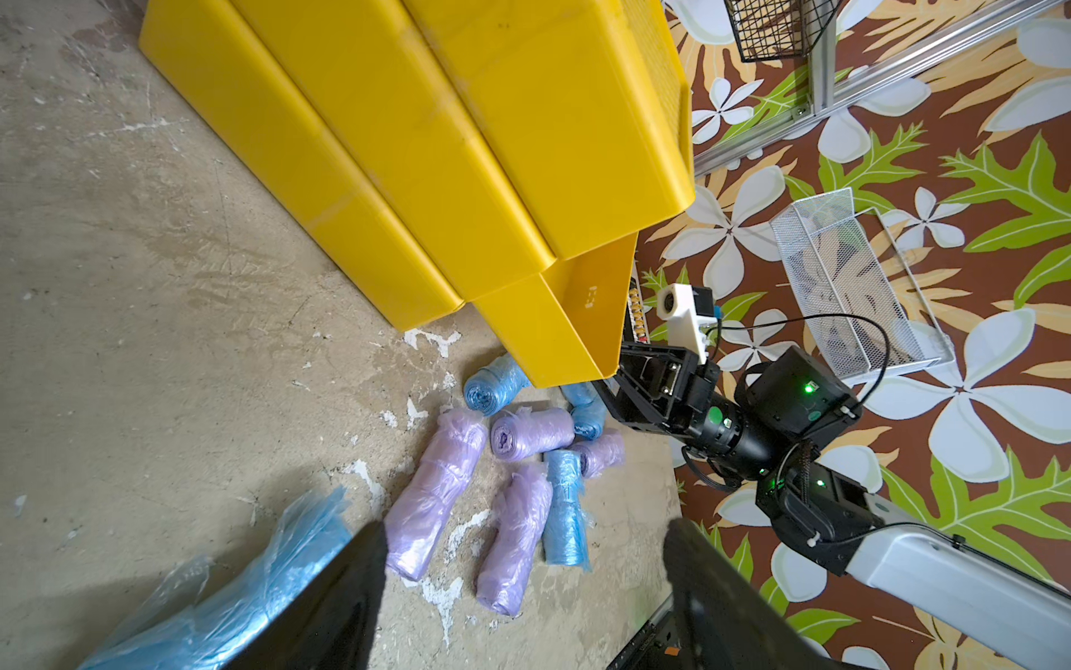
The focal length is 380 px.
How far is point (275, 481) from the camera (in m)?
0.208
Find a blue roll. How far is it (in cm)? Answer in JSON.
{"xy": [492, 387], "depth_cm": 31.6}
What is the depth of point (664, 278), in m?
0.859
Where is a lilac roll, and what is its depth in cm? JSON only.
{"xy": [414, 522], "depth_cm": 23.5}
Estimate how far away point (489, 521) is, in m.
0.323
